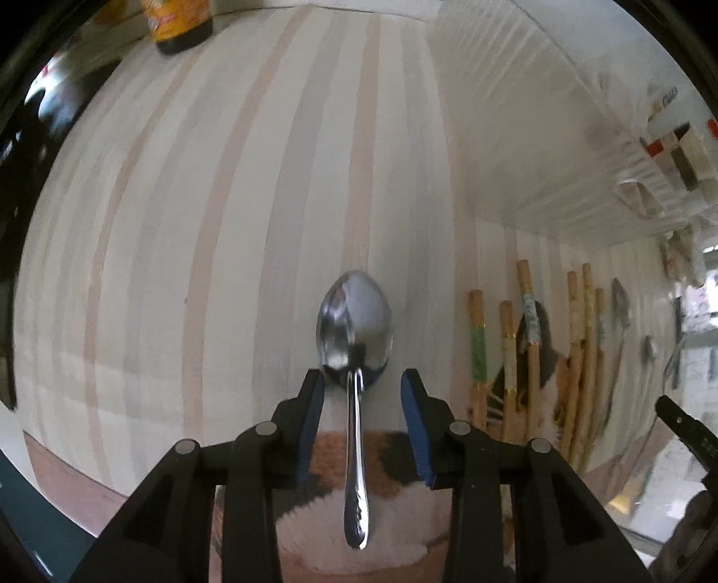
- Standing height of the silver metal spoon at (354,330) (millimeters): 26
